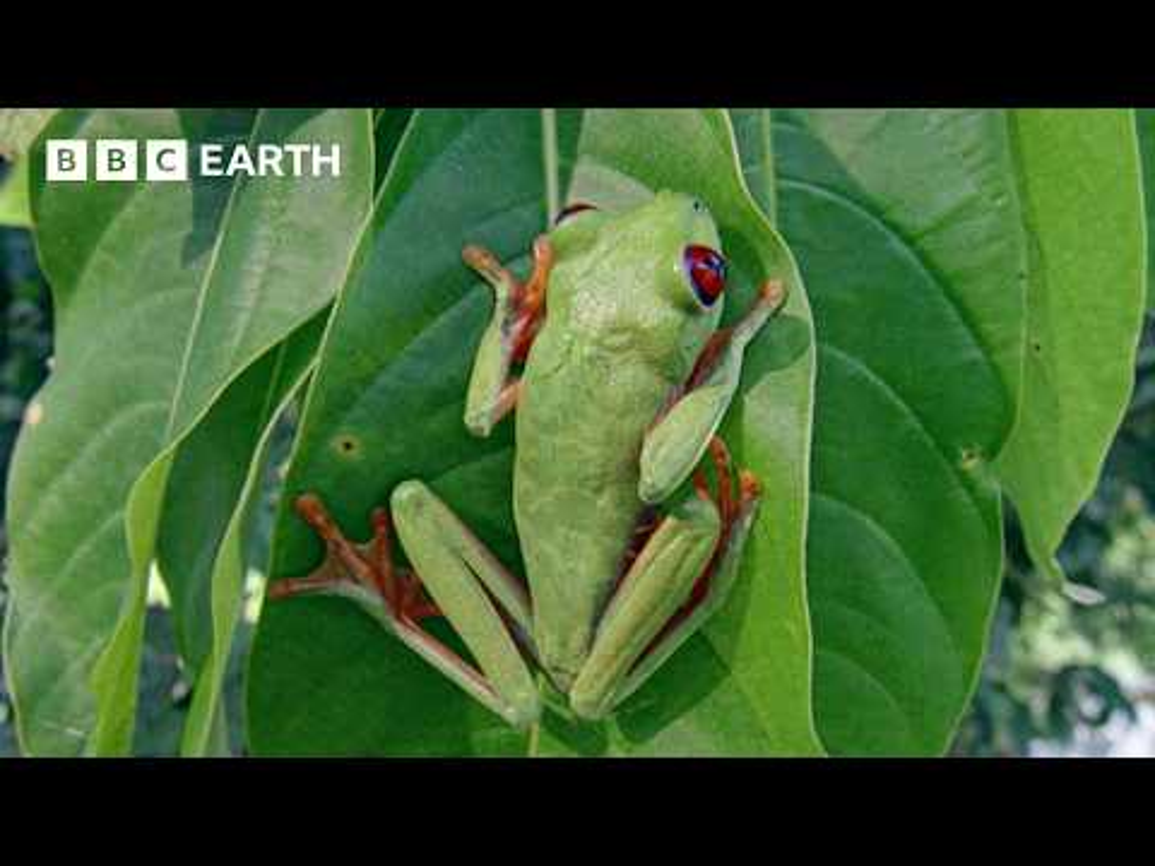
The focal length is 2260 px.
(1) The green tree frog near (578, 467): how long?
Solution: 6.4 cm
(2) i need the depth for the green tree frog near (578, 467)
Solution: 26.3 cm
